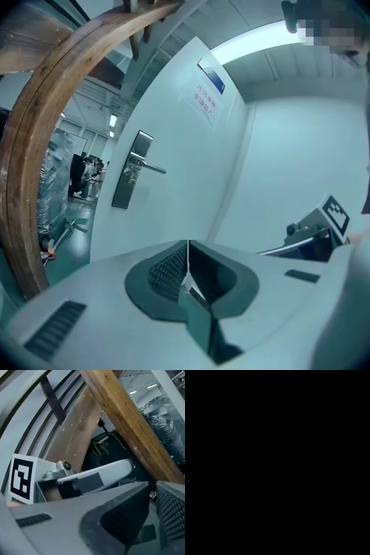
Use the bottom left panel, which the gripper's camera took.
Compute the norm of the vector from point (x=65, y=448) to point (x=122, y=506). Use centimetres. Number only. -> 64.7
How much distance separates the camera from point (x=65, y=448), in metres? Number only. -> 0.697
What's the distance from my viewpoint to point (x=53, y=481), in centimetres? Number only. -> 17.2
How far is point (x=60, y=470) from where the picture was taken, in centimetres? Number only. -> 20.5
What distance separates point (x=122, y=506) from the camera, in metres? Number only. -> 0.082
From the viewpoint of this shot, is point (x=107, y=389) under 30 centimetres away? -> No.
